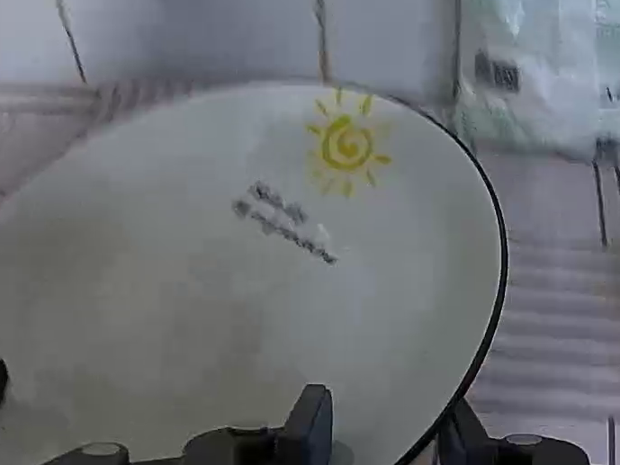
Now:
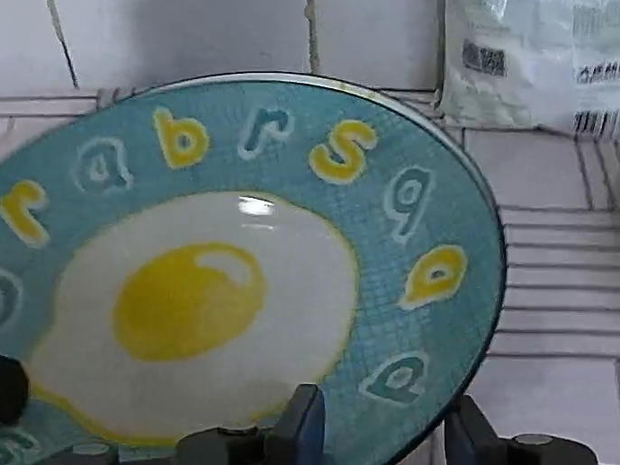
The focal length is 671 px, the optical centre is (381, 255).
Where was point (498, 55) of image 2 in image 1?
[512, 71]
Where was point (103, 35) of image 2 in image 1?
[109, 29]
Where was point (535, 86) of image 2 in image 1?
[551, 106]
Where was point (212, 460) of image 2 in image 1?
on the gripper
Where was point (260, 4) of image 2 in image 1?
[268, 2]
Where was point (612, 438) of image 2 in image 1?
out of view
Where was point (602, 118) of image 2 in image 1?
out of view
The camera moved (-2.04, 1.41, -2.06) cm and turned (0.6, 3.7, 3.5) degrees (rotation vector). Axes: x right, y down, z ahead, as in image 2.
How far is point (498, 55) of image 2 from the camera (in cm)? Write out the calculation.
In image 1: (512, 71)
Lens distortion: too large to triangulate
Estimated depth ≈ 28.4 cm
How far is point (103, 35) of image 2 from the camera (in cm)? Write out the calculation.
In image 1: (109, 29)
Lens distortion: too large to triangulate
Estimated depth ≈ 34.9 cm
